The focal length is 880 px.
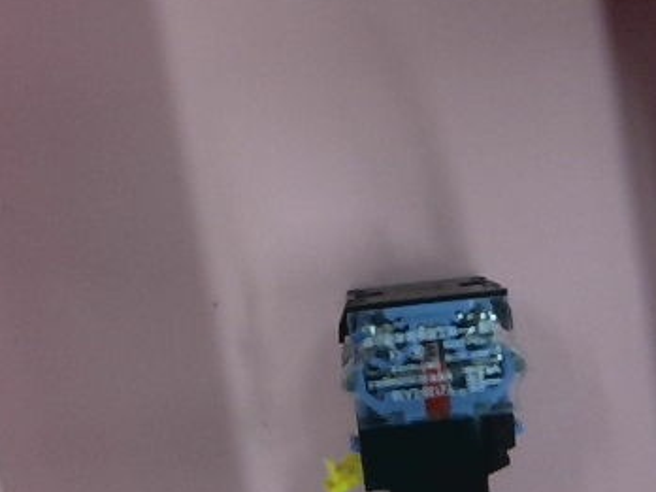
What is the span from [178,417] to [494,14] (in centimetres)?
11.6

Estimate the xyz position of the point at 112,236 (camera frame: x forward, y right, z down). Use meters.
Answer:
(0.198, -0.049, -0.002)

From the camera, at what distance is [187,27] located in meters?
0.193

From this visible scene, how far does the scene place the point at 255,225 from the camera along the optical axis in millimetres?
198

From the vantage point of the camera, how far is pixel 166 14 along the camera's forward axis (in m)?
0.193

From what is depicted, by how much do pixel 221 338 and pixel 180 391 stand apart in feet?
0.051

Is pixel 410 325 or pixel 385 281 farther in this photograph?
pixel 385 281

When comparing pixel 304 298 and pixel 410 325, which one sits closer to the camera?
pixel 410 325

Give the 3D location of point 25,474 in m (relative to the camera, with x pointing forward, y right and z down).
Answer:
(0.205, -0.070, 0.053)

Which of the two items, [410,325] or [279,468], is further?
[279,468]

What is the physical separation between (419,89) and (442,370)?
0.063 m

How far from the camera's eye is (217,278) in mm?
200

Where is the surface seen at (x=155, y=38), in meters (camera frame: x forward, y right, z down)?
(0.193, -0.038, -0.046)

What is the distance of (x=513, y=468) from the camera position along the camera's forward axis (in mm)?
204

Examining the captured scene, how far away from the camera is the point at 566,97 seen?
0.635 feet

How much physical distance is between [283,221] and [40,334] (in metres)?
0.061

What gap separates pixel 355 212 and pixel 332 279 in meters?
0.016

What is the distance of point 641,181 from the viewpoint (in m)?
0.196

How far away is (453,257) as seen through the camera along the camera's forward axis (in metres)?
0.199

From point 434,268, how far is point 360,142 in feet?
0.109

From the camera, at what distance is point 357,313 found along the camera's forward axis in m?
0.174
